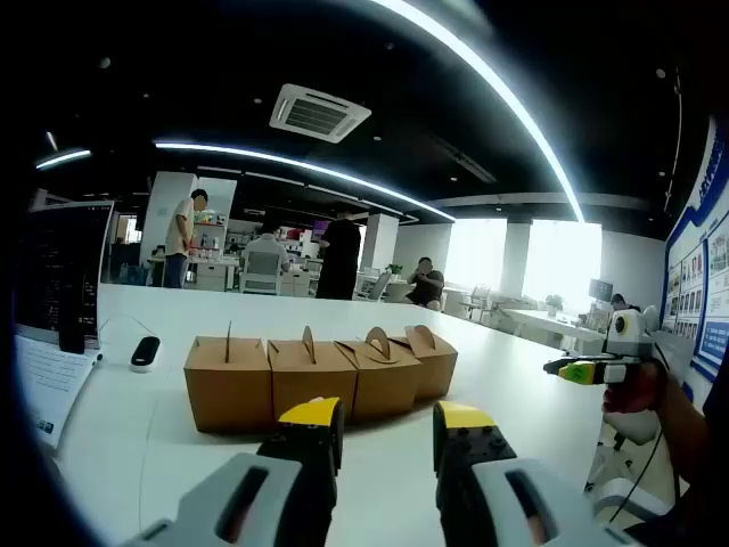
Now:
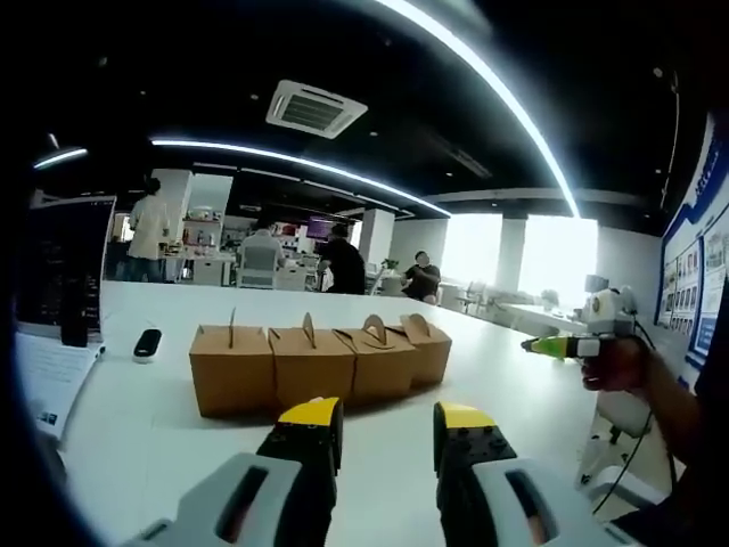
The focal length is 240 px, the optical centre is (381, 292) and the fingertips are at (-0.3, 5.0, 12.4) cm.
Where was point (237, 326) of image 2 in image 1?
[234, 338]
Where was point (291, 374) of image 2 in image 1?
[289, 391]
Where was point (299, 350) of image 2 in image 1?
[298, 365]
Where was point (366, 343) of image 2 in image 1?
[369, 357]
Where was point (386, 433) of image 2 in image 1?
[388, 450]
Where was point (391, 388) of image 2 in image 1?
[394, 403]
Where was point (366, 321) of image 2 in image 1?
[369, 334]
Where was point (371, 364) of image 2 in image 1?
[374, 379]
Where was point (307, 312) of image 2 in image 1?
[307, 325]
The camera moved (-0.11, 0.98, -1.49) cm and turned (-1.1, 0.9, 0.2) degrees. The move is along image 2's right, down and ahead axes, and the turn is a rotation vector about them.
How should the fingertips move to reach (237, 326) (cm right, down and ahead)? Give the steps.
Same point in image 1: (234, 338)
Lens distortion: too large to triangulate
Depth by eye ~ 27.3 cm
Right of the camera ~ -19.1 cm
Down from the camera ~ 4.4 cm
From the fingertips = (right, down, depth) - fingertips = (-19.1, 4.4, 27.3) - (-0.3, 5.0, 12.4) = (-18.8, -0.6, 14.9) cm
Between the fingers? no
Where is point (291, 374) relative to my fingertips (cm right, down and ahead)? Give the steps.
Same point in image 1: (289, 391)
Lens distortion: too large to triangulate
Depth by eye ~ 24.5 cm
Right of the camera ~ -10.2 cm
Down from the camera ~ 9.2 cm
From the fingertips = (right, down, depth) - fingertips = (-10.2, 9.2, 24.5) - (-0.3, 5.0, 12.4) = (-9.9, 4.2, 12.1) cm
Between the fingers? no
